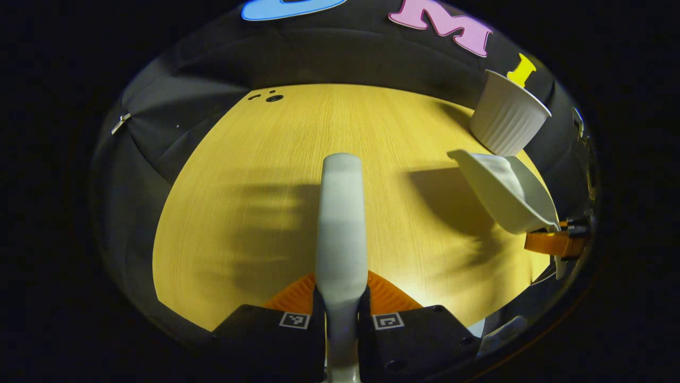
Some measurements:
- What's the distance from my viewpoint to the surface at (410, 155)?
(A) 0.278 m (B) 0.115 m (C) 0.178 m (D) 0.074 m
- A
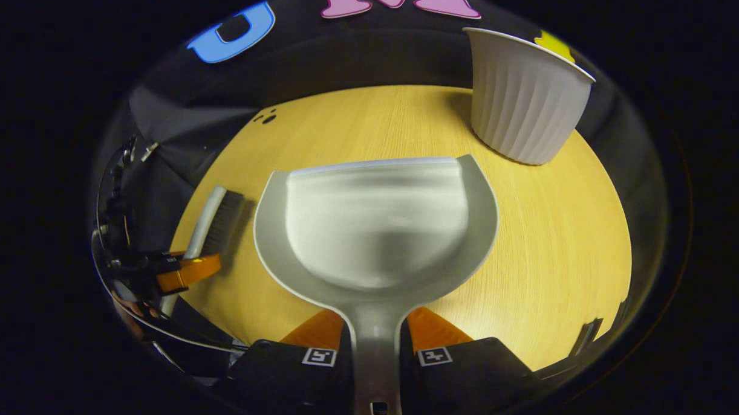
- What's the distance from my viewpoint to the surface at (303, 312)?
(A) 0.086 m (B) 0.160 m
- B
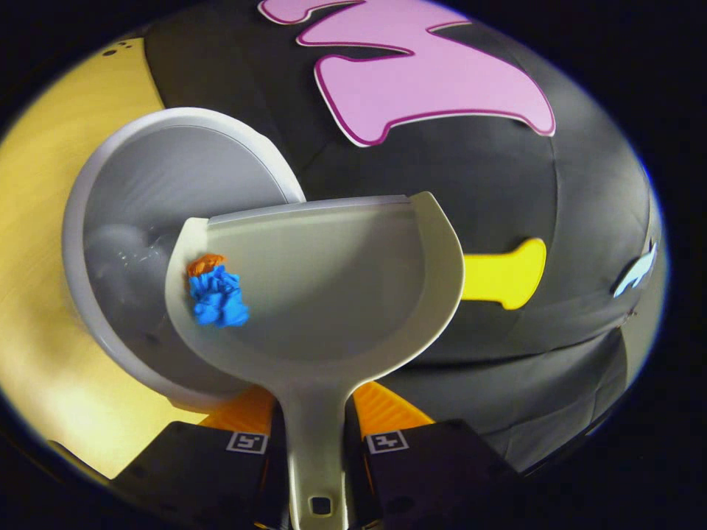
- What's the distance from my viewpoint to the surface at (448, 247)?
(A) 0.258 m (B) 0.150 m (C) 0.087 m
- B
